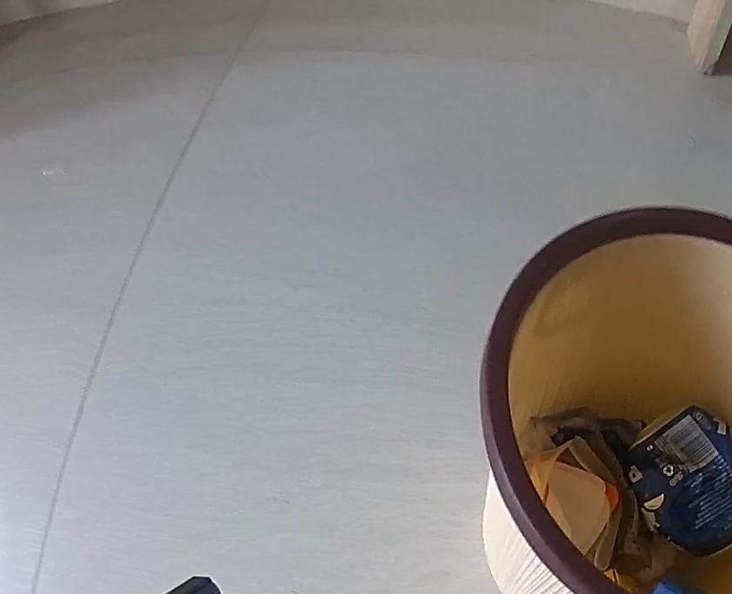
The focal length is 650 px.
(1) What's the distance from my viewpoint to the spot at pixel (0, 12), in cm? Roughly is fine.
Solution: Approx. 107 cm
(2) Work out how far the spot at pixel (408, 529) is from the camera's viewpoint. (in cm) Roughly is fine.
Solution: Approx. 50 cm
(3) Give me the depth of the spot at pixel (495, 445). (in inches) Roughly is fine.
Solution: Approx. 11 in
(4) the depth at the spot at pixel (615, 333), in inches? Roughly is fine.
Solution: Approx. 16 in
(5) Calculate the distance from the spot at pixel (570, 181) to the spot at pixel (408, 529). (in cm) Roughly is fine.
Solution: Approx. 43 cm
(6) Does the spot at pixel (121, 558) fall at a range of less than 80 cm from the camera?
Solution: Yes
